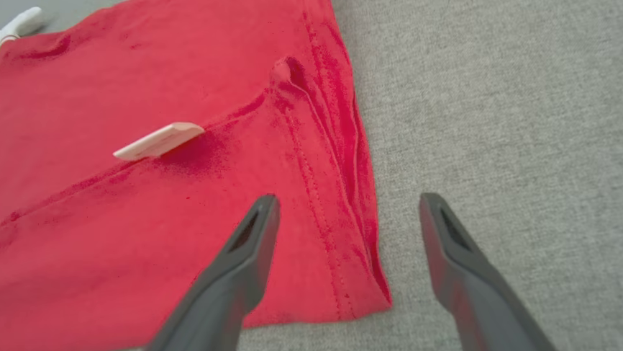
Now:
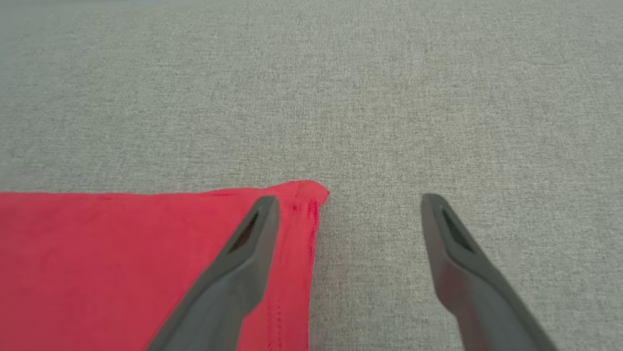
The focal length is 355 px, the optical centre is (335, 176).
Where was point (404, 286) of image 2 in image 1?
out of view
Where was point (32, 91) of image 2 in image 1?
out of view
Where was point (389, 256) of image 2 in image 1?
out of view
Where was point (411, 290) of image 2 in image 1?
out of view
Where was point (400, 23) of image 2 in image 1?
out of view
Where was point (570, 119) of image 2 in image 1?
out of view
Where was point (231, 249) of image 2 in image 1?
on the gripper
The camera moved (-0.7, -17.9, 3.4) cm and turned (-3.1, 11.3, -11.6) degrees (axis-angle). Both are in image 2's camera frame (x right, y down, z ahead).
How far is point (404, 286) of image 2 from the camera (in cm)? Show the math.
In image 1: out of view, so can't triangulate
Depth ≈ 16.5 cm
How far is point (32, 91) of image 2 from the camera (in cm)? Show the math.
In image 1: out of view, so can't triangulate
Depth ≈ 23.0 cm
